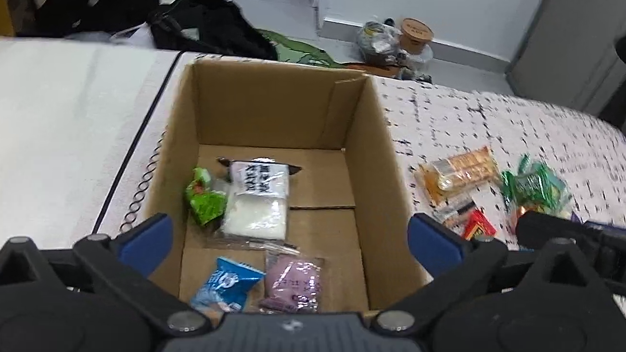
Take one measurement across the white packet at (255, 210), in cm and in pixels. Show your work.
True size: about 6.1 cm
Edges: (252, 238), (261, 160)
Apparent size = sqrt((261 - 252)^2 + (238 - 160)^2) = 79 px
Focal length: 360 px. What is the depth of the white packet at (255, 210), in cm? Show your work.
Distance = focal length * true size / apparent size = 360 * 6.1 / 79 = 27.8 cm
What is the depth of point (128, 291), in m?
0.066
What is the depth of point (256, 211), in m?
0.270
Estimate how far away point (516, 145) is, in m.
0.398
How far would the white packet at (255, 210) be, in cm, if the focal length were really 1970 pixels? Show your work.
Distance = focal length * true size / apparent size = 1970 * 6.1 / 79 = 152.1 cm
